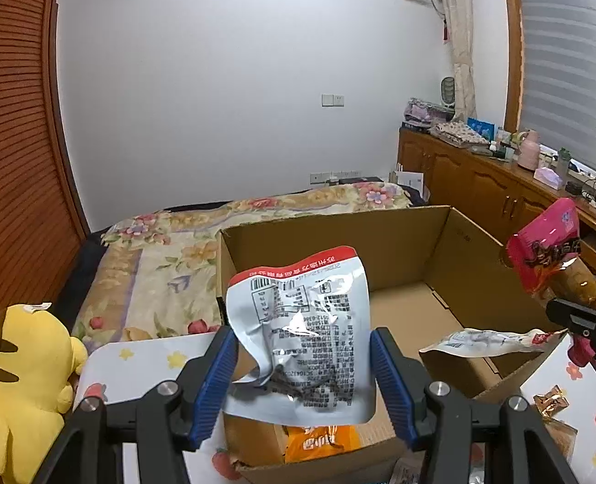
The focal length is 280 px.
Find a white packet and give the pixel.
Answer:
(485, 339)

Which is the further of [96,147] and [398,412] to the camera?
[96,147]

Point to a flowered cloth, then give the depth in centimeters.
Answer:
(142,360), 28.0 centimeters

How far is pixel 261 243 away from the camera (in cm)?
30.8

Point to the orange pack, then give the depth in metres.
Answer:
[320, 442], 0.196 metres

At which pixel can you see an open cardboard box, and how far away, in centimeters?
[399, 245], 35.6 centimeters

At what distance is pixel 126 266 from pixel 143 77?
53.82 inches

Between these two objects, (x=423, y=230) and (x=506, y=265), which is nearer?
(x=506, y=265)

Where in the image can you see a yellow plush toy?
(18, 383)

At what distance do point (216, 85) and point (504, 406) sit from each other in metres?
1.97

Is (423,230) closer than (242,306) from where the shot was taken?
No

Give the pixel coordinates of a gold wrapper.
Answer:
(548,399)

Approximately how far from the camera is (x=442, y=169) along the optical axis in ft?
5.53

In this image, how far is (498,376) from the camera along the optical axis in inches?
9.54

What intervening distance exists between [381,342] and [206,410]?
0.228 ft

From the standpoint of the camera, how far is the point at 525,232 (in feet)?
0.45

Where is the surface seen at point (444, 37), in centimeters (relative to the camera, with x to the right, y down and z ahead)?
(118.7, -173.6, 164.4)

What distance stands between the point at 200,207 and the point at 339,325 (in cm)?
126.6

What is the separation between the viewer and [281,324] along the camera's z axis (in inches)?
4.26

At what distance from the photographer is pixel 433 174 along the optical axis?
179.5cm

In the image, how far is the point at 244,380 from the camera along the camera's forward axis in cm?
10.4

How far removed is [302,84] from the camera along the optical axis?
173.7cm

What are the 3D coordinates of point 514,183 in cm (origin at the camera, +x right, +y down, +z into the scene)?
(111.7, -32.8, 112.0)
